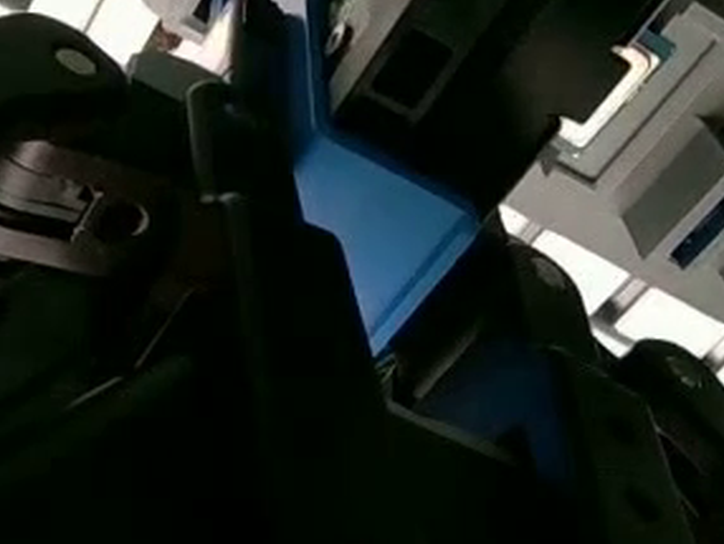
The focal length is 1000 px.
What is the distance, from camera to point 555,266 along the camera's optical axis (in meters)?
0.134

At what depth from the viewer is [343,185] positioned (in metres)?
0.120

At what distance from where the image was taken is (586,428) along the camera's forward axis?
0.321ft

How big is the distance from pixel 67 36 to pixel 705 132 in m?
0.202

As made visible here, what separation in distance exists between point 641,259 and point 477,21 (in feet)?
0.563

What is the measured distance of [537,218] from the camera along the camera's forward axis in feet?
0.936

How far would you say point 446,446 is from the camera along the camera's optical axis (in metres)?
0.094

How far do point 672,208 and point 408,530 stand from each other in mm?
214

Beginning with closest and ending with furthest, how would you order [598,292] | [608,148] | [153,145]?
1. [153,145]
2. [608,148]
3. [598,292]

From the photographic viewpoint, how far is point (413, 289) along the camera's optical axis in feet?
0.425

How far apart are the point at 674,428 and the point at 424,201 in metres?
0.038

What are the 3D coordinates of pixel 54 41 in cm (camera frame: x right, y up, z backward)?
(-3.4, 2.6, -10.7)

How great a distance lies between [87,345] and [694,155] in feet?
0.677

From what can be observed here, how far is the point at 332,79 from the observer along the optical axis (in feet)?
0.417

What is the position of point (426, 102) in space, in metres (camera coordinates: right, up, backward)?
(0.007, 0.020, -0.119)

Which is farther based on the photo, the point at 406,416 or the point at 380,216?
the point at 380,216

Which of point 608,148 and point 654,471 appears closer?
point 654,471

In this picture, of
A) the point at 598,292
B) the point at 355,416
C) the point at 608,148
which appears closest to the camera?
the point at 355,416

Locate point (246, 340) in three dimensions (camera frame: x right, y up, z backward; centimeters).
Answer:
(-0.9, -0.5, -8.1)

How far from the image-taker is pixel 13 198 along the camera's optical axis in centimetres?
10.2

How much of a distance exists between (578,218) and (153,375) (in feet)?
0.709

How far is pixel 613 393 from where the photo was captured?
10.6 cm

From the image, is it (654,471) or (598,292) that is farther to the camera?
(598,292)
